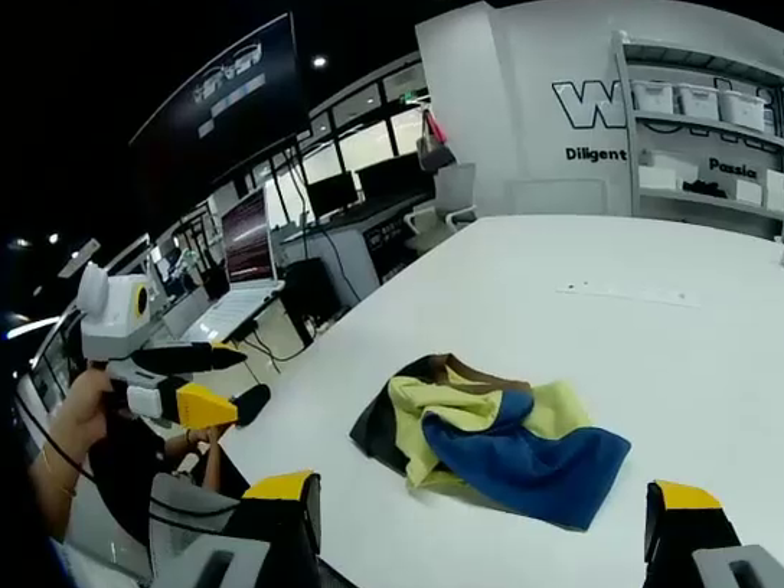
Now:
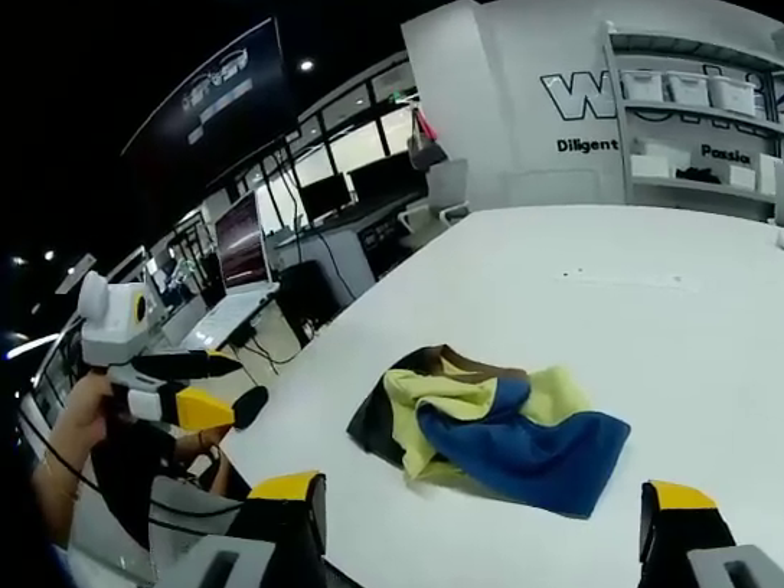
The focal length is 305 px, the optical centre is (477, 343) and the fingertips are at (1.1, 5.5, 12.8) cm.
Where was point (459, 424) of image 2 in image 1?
[463, 434]
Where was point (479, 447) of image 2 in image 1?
[482, 458]
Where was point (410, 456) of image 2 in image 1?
[413, 464]
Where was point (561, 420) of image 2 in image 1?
[563, 434]
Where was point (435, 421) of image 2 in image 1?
[440, 431]
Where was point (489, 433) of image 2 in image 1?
[492, 444]
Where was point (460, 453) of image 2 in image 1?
[463, 463]
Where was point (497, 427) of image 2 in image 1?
[501, 439]
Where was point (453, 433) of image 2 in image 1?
[457, 443]
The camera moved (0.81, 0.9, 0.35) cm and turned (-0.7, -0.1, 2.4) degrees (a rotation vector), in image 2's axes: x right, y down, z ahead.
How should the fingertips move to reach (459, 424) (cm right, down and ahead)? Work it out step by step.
Same point in image 1: (463, 434)
Lens distortion: small
With the camera's turn undone = (463, 434) rotated by (0.7, 0.1, -2.4) degrees = (467, 430)
Parallax in x = 467 - 459 = 8 px, too small to triangulate
Depth ≈ 29.3 cm
Right of the camera ≈ -1.8 cm
Down from the camera ≈ 8.0 cm
From the fingertips = (right, down, depth) - fingertips = (-1.8, 8.0, 29.3) - (1.1, 5.5, 12.8) = (-2.9, 2.5, 16.5) cm
Between the fingers? no
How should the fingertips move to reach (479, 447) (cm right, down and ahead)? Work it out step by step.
Same point in image 1: (482, 458)
Lens distortion: small
With the camera's turn undone = (482, 458) rotated by (0.7, 0.1, -2.4) degrees = (487, 453)
Parallax in x = 487 - 479 = 8 px, too small to triangulate
Depth ≈ 27.3 cm
Right of the camera ≈ 0.2 cm
Down from the camera ≈ 9.7 cm
From the fingertips = (right, down, depth) - fingertips = (0.2, 9.7, 27.3) - (1.1, 5.5, 12.8) = (-0.9, 4.2, 14.5) cm
Between the fingers? no
